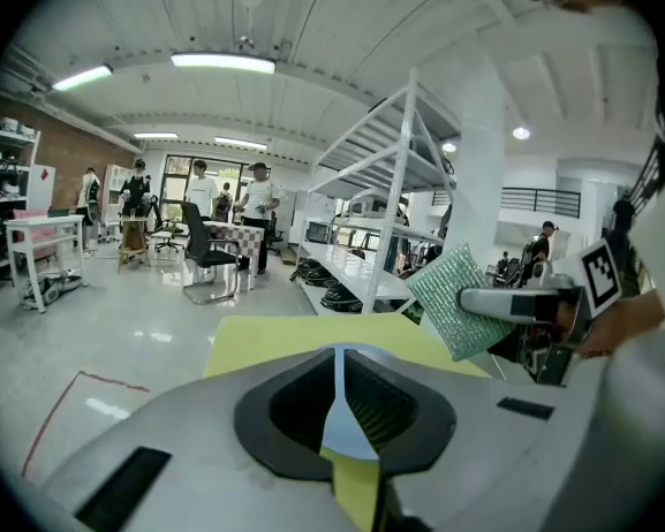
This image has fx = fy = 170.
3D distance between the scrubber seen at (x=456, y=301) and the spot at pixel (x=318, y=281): 205 centimetres.
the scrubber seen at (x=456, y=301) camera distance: 16 centimetres.
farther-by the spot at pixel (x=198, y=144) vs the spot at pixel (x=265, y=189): 119 centimetres.
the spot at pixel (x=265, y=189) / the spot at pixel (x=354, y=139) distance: 160 centimetres.
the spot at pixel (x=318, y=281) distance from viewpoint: 219 centimetres.
